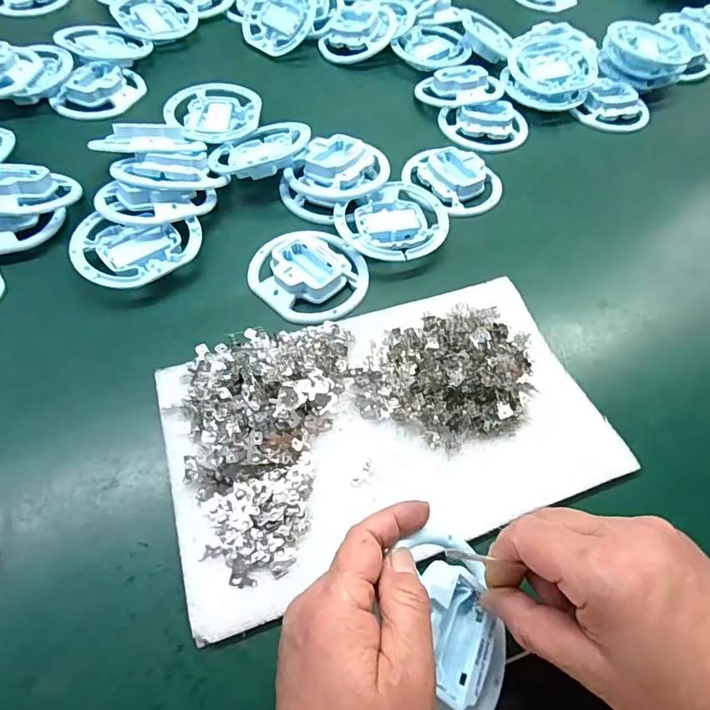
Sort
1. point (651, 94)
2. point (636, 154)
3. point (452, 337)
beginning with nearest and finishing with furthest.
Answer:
point (452, 337), point (636, 154), point (651, 94)

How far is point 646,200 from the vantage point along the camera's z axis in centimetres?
52.9

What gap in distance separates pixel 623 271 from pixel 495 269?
132mm

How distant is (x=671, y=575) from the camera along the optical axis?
191mm

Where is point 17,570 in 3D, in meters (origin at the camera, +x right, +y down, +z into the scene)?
(-0.205, 0.131, 0.287)

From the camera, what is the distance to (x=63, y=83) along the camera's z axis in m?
0.547

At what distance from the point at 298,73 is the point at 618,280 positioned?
46.9 centimetres

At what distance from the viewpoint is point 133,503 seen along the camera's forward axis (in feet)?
1.015

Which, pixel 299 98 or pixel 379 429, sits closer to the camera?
pixel 379 429

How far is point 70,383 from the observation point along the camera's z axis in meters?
0.361

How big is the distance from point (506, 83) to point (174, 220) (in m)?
0.450

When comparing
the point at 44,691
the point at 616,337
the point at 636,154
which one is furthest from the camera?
the point at 636,154

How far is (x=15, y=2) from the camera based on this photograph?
2.181 ft

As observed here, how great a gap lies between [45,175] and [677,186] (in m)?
0.673

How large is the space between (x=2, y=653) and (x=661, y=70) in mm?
871

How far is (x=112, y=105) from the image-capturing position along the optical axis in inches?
21.53

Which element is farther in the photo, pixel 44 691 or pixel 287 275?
pixel 287 275

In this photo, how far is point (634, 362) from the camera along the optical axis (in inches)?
15.50

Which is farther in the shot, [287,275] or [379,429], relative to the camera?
[287,275]

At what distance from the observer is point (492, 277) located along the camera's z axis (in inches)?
17.20

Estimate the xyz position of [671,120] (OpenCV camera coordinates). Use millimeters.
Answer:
(424, -313, 630)

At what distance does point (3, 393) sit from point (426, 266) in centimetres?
35.9

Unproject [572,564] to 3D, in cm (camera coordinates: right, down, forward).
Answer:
(9.3, 9.0, 20.2)
